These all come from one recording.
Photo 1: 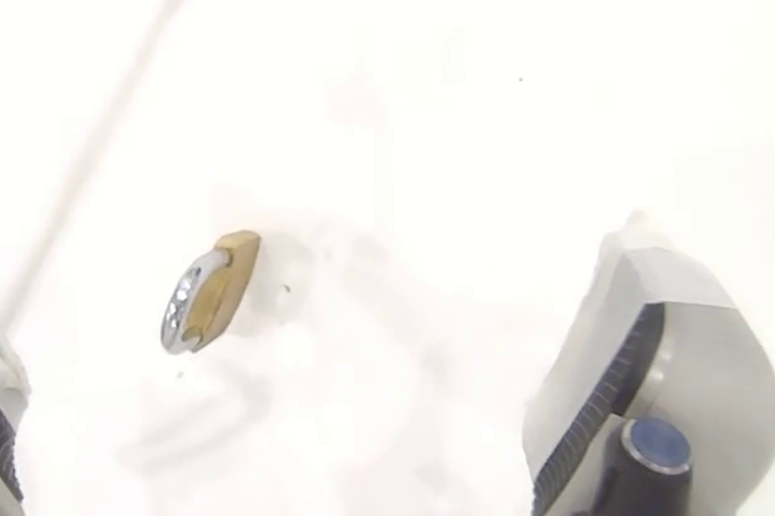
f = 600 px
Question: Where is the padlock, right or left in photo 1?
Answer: left

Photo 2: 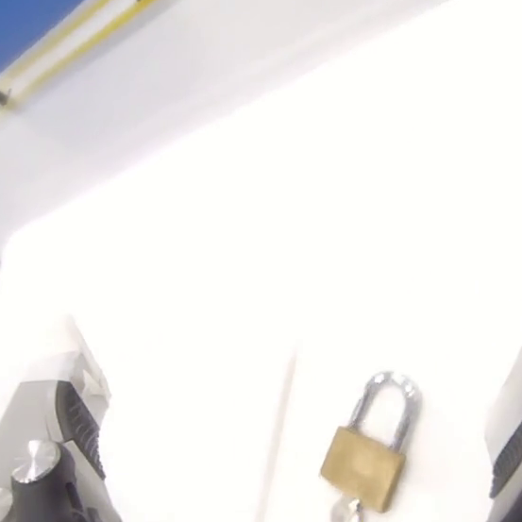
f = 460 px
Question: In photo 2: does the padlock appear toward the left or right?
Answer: right

